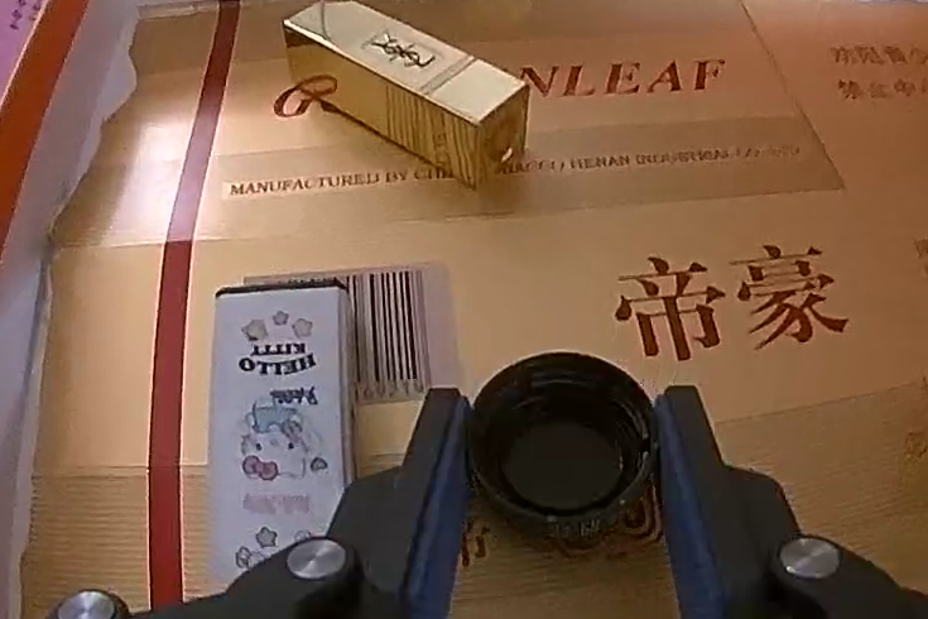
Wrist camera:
I'm curious, is the gold box @ (402, 90) narrower than 10 mm? Yes or no?
Answer: no
To reach the black bottle cap @ (563, 456), which way would the white Hello Kitty box @ (279, 425) need to slide across the image, right or left?
Answer: right
Relative to the black bottle cap @ (563, 456), how far left/right, up/down and forward/back is the gold box @ (402, 90), using the camera's directions?
Answer: 34 mm to the left / 65 mm up / 35 mm forward
Going by the picture alone, is the gold box @ (402, 90) up or down from the white Hello Kitty box @ (279, 425)? One word.
Answer: up
